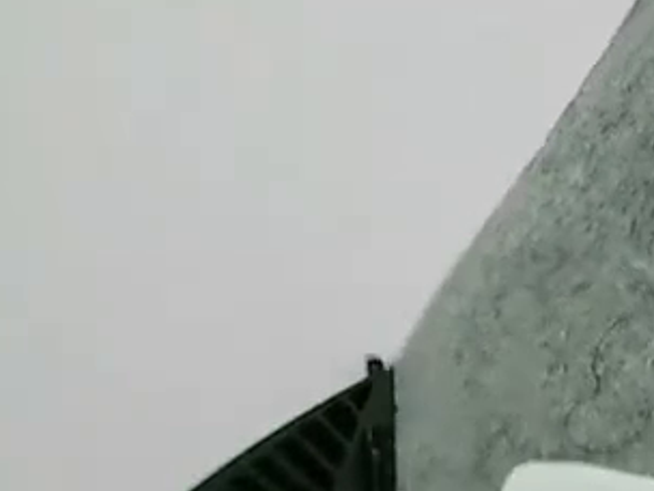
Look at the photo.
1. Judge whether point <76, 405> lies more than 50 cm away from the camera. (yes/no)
no
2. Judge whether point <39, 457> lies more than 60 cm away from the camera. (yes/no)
no
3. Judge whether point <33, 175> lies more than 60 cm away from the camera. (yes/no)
no
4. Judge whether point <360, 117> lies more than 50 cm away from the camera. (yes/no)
no
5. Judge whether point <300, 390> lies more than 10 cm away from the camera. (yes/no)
yes
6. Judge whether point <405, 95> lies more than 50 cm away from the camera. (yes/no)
no
